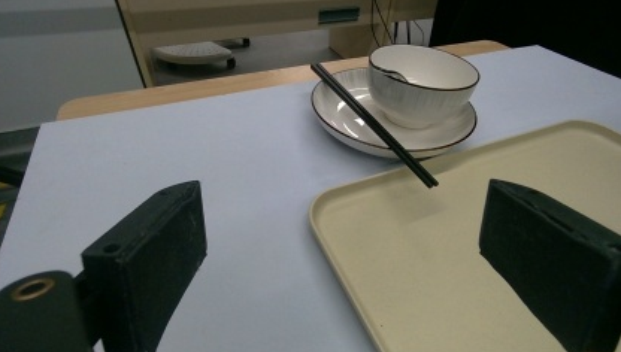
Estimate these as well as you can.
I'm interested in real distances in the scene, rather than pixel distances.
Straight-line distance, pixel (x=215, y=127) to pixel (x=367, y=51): 1556 mm.
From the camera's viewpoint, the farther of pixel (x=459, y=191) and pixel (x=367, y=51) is pixel (x=367, y=51).
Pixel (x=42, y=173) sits 295 mm from the camera.
